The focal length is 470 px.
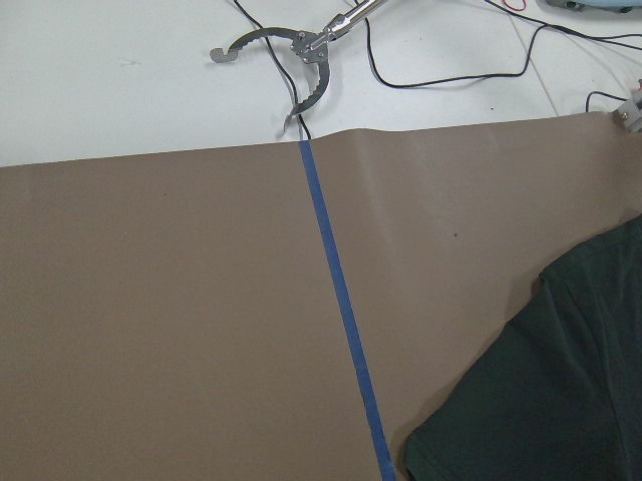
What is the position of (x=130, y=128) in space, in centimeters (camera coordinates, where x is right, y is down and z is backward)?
(-21.3, -12.8, -52.1)

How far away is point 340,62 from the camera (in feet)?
2.037

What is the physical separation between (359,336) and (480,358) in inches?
4.13

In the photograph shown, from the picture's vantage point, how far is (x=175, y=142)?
0.525 metres

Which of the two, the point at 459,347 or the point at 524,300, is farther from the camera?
the point at 524,300

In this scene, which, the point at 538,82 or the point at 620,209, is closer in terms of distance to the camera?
the point at 620,209

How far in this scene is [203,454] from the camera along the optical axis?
12.71 inches

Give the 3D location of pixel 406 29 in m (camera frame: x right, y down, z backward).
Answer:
(0.122, -0.308, -0.670)

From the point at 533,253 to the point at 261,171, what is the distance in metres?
0.265

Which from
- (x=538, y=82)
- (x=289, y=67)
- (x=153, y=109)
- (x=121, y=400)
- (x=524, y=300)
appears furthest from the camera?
(x=538, y=82)

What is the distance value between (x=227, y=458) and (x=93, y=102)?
0.414 metres

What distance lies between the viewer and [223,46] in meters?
0.592

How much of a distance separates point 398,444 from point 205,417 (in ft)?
0.476

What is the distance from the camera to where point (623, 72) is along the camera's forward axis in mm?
726

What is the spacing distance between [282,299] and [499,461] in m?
0.209

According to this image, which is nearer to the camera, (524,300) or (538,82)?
(524,300)

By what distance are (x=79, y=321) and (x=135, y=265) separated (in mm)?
56

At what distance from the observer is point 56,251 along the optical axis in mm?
356

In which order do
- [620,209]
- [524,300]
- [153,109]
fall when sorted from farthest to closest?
[153,109]
[620,209]
[524,300]

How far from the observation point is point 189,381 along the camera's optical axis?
33.9cm

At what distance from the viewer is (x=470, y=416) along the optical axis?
1.203 feet

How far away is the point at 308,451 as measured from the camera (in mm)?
336

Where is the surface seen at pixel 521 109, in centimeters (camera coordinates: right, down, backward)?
(28.0, -18.8, -65.5)
